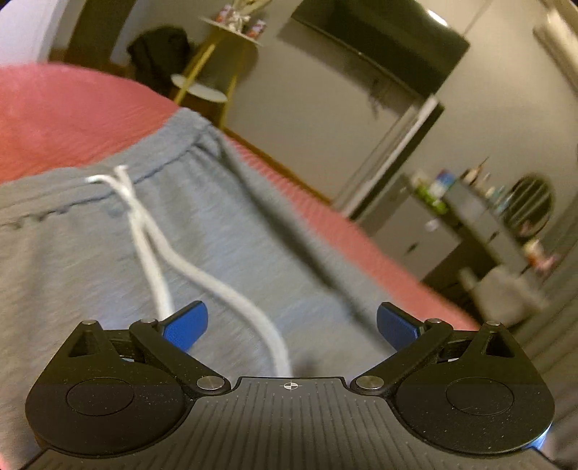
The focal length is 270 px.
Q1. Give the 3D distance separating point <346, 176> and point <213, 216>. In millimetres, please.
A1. 1530 millimetres.

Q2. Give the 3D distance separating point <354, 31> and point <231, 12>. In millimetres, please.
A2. 685 millimetres.

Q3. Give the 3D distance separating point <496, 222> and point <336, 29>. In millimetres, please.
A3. 1384 millimetres.

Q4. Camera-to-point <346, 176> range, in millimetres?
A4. 1676 millimetres.

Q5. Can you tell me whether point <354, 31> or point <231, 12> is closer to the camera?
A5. Point <231, 12>.

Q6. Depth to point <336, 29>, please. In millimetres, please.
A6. 1172 millimetres.

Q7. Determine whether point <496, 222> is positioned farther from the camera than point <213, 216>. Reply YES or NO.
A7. YES.

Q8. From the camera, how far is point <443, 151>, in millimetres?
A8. 1378 millimetres.

